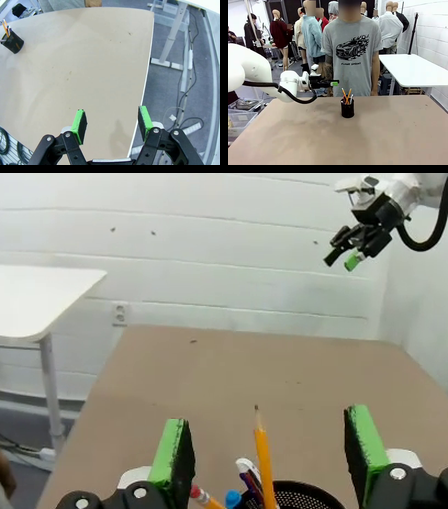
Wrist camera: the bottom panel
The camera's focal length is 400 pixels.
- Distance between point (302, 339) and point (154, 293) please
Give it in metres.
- My estimate is 1.05 m.
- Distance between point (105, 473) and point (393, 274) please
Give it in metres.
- My estimate is 1.59 m.
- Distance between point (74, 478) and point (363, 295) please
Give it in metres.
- My estimate is 1.60 m.
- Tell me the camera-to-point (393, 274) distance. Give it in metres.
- Somewhere near 1.65 m.
